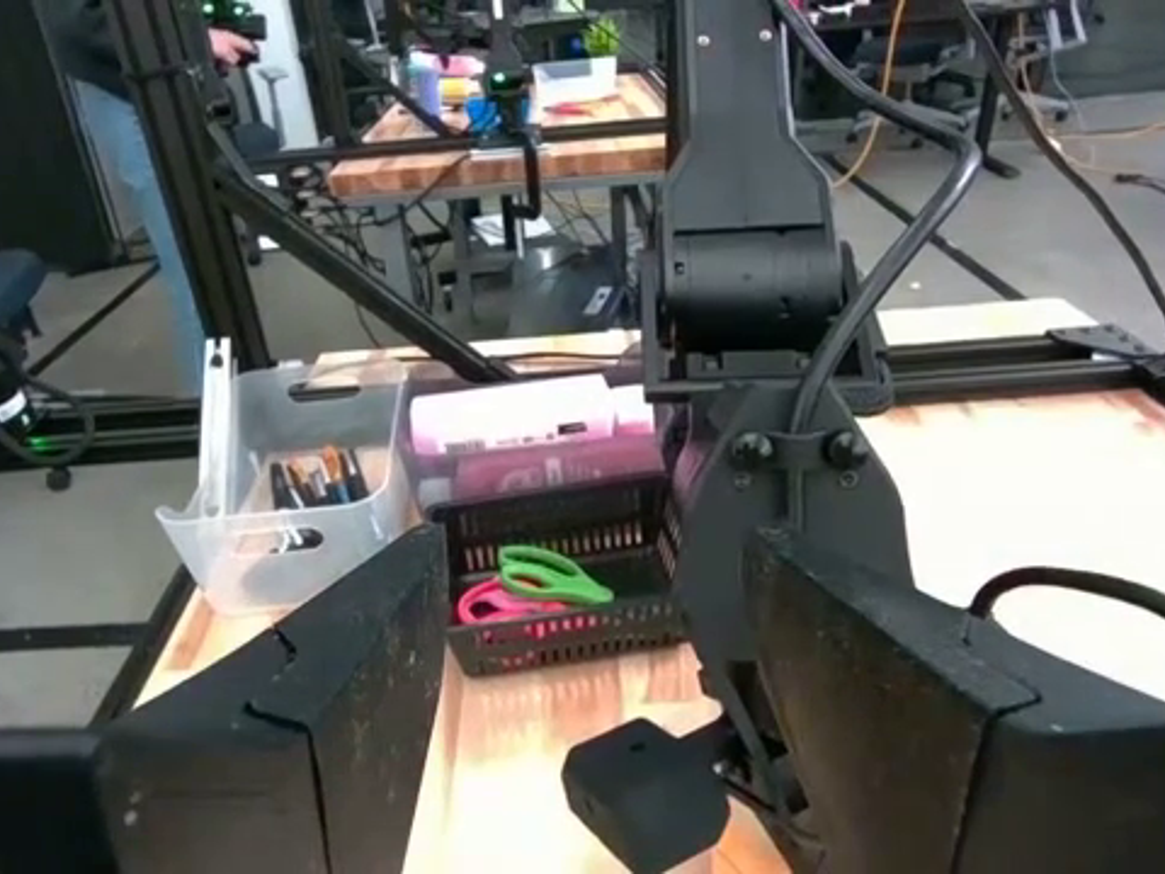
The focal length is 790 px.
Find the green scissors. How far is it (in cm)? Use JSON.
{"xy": [537, 574], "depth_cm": 47.9}
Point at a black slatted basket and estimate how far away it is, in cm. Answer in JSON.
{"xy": [593, 523], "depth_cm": 50.8}
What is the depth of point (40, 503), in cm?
220.7
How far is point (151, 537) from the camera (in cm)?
202.4
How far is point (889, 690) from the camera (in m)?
0.070
